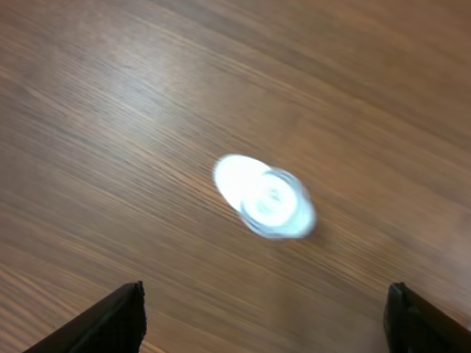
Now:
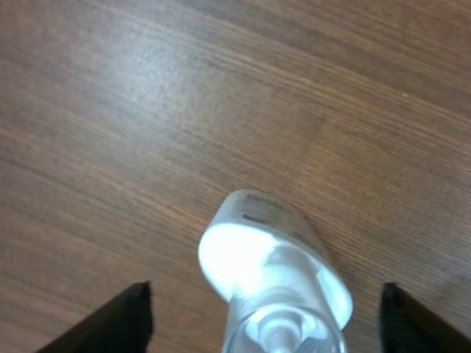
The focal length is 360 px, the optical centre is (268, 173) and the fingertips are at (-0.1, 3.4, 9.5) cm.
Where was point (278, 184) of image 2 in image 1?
[264, 160]
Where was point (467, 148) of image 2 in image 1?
[402, 142]
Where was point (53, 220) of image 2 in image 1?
[88, 176]
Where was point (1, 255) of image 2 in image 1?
[43, 203]
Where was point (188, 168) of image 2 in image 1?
[198, 143]
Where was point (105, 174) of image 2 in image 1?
[133, 144]
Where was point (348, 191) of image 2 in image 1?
[315, 168]
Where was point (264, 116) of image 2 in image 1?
[257, 109]
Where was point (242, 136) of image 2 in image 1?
[240, 122]
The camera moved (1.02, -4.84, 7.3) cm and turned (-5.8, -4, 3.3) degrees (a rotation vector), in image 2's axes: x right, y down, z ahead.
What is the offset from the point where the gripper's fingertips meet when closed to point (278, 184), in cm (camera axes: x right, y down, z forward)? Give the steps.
In image 1: (264, 160)
Lens distortion: small
Without the rotation = (264, 160) rotated by (5.8, 4, -3.3) degrees = (287, 123)
Parallax in y = 123 − 184 = -61 px
Pixels from centre = 123 − 173 = -50 px
Depth = (focal length × move down − pixels from centre × move ahead) ÷ parallax = (360 × (-4.84) − (-50) × 7.3) ÷ (-61) = (-1742.4 − (-365)) ÷ (-61) = -1377.4 ÷ (-61) = 22.6 cm
Right of the camera = (x − centre x) × depth ÷ focal length = (278 − 268) × 22.6 ÷ 360 = 0.6 cm
Down from the camera = (y − centre y) × depth ÷ focal length = (184 − 173) × 22.6 ÷ 360 = 0.7 cm
Offset = (right, down, depth) − fingertips = (0.6, 0.7, 22.6) − (-0.1, 3.4, 9.5) = (0.7, -2.7, 13.1) cm
Would the fingertips close on that exact spot? no
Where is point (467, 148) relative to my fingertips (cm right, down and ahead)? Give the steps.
In image 1: (402, 142)
Lens distortion: small
Without the rotation = (402, 142) rotated by (5.8, 4, -3.3) degrees = (431, 95)
Parallax in y = 95 − 148 = -53 px
Pixels from centre = 95 − 173 = -78 px
Depth = (focal length × move down − pixels from centre × move ahead) ÷ parallax = (360 × (-4.84) − (-78) × 7.3) ÷ (-53) = (-1742.4 − (-569.4)) ÷ (-53) = -1173 ÷ (-53) = 22.1 cm
Right of the camera = (x − centre x) × depth ÷ focal length = (467 − 268) × 22.1 ÷ 360 = 12.2 cm
Down from the camera = (y − centre y) × depth ÷ focal length = (148 − 173) × 22.1 ÷ 360 = -1.5 cm
Offset = (right, down, depth) − fingertips = (12.2, -1.5, 22.1) − (-0.1, 3.4, 9.5) = (12.3, -4.9, 12.6) cm
Would the fingertips close on that exact spot? no
